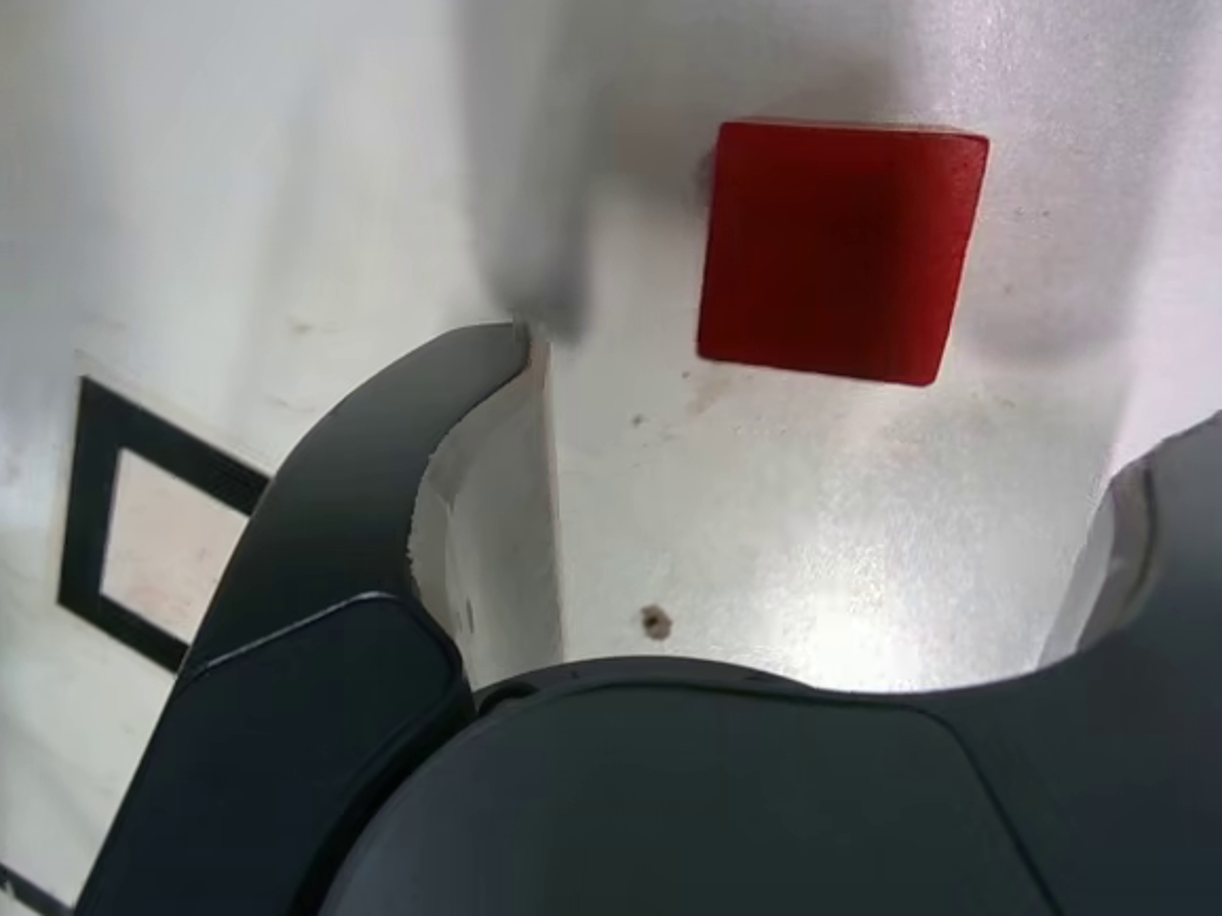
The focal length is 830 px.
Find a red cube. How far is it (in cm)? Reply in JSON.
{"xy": [838, 224], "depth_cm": 13.9}
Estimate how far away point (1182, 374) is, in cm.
15.9
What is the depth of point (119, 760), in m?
0.312
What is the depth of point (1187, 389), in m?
0.159
